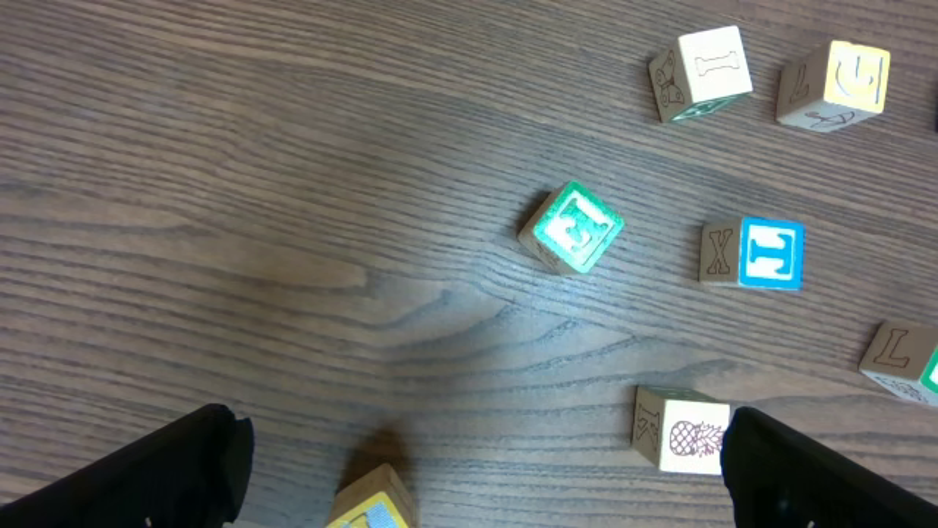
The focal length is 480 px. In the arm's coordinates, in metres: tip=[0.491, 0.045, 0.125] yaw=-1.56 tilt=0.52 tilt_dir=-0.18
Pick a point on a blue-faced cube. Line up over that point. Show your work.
Blue-faced cube: at (751, 247)
Going straight down, the gripper lands at: (438, 354)
Error right in the picture ≈ 0.137 m
Error up in the picture ≈ 0.050 m
Picture right, in the arm's axes = (cos(yaw), sin(yaw)) = (cos(-1.56), sin(-1.56)) = (0.011, -1.000)
Picture up, in the arm's axes = (-sin(yaw), cos(yaw)) = (1.000, 0.011)
Move = error right * picture right + error up * picture up = 0.137 * (0.011, -1.000) + 0.050 * (1.000, 0.011) = (0.052, -0.136) m
New position = tip + move = (0.491, 0.045) + (0.052, -0.136) = (0.543, -0.091) m
Length of the move = sqrt(0.052^2 + (-0.136)^2) = 0.146 m
Lined up before moving (within 0.02 m)? 0.146 >= 0.02, so no
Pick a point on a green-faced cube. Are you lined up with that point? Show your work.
Green-faced cube: at (572, 229)
Going straight down, the gripper lands at: (438, 354)
Error right in the picture ≈ 0.055 m
Error up in the picture ≈ 0.055 m
Picture right, in the arm's axes = (cos(yaw), sin(yaw)) = (cos(-1.56), sin(-1.56)) = (0.011, -1.000)
Picture up, in the arm's axes = (-sin(yaw), cos(yaw)) = (1.000, 0.011)
Move = error right * picture right + error up * picture up = 0.055 * (0.011, -1.000) + 0.055 * (1.000, 0.011) = (0.056, -0.054) m
New position = tip + move = (0.491, 0.045) + (0.056, -0.054) = (0.547, -0.009) m
Length of the move = sqrt(0.056^2 + (-0.054)^2) = 0.078 m
Lined up (within 0.02 m)? 0.078 >= 0.02, so no
